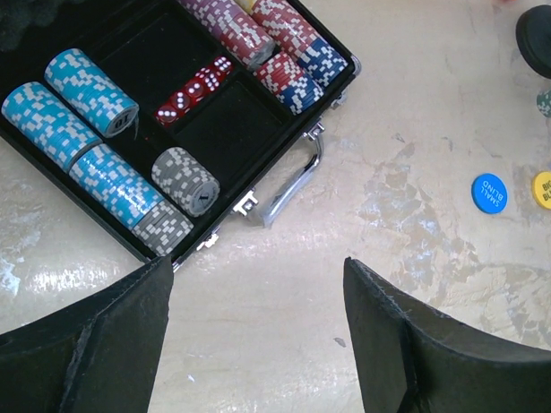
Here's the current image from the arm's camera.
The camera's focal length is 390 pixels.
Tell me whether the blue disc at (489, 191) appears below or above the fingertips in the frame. The blue disc at (489, 191) appears above the fingertips in the frame.
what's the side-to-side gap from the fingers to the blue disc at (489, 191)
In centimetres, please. Roughly 26.7 centimetres to the right.
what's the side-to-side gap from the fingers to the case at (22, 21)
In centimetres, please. Roughly 18.9 centimetres to the left.
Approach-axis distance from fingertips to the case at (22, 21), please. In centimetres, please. 22.1 centimetres from the fingertips.
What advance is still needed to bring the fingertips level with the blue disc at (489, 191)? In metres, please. 0.239 metres.
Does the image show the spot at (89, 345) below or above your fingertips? The spot at (89, 345) appears below the fingertips in the image.
